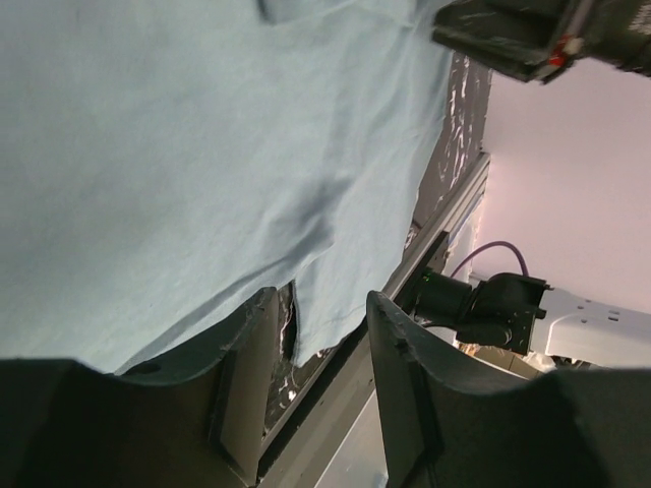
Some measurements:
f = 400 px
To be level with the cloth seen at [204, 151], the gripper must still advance 0.066 metres.
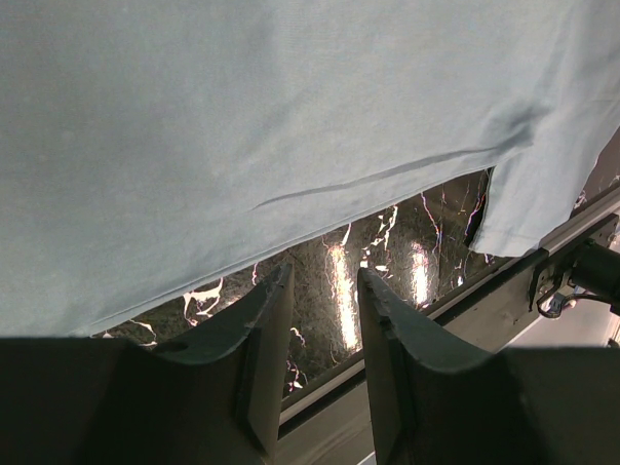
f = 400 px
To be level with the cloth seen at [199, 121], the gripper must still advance 0.083 metres.
